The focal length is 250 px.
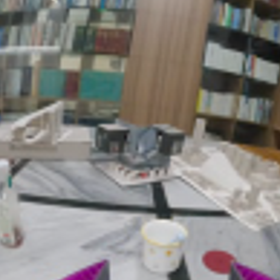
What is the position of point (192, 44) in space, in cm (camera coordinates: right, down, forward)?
(50.6, -99.5, 244.1)

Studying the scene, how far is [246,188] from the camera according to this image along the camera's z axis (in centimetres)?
99.3

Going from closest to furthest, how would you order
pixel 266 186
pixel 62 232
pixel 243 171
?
1. pixel 62 232
2. pixel 266 186
3. pixel 243 171

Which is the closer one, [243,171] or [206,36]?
[243,171]

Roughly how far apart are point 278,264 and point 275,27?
2.775m

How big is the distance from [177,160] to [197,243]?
680mm

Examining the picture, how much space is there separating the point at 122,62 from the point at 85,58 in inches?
15.31

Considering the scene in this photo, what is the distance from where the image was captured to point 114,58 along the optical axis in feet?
8.104

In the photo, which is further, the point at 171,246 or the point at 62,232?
the point at 62,232

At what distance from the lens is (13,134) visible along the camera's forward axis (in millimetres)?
1071

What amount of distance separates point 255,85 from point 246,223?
2530mm

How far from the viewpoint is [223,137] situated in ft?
9.972

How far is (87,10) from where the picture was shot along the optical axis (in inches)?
91.84

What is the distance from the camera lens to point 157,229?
54.7cm

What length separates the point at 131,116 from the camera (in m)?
2.587

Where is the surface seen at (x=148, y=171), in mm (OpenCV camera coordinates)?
(34, 129, 1031)

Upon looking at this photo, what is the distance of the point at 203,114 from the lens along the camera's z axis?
8.739ft
